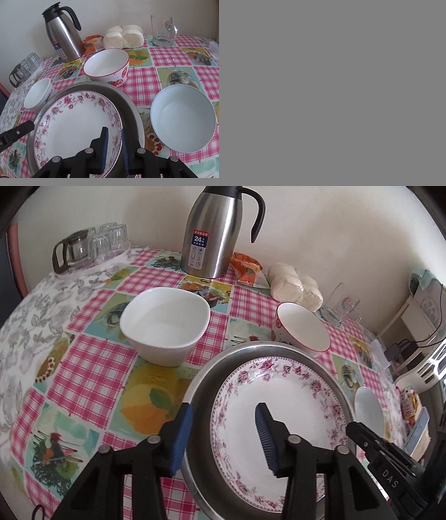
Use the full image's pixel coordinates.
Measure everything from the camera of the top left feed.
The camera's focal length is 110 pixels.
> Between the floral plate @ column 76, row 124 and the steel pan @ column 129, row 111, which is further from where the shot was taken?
the floral plate
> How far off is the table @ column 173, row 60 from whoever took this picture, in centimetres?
27.8 centimeters
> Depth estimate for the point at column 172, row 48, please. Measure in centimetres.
32.7 centimeters
